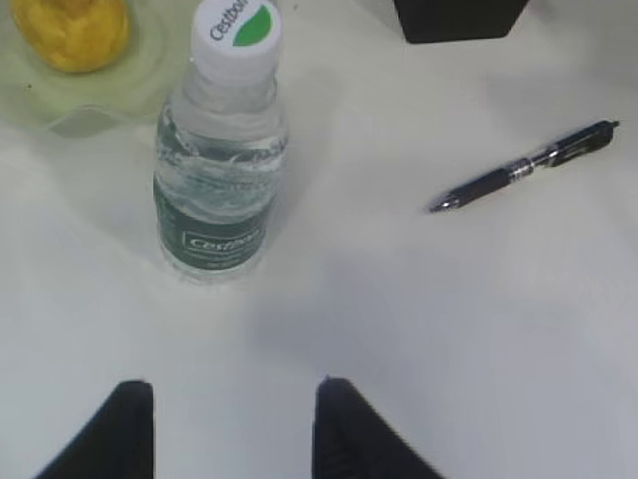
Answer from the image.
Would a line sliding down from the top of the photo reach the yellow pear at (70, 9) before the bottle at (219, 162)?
yes
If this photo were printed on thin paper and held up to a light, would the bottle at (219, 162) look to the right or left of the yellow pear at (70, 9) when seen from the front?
right
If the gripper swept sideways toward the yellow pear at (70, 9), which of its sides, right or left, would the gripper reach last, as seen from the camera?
left
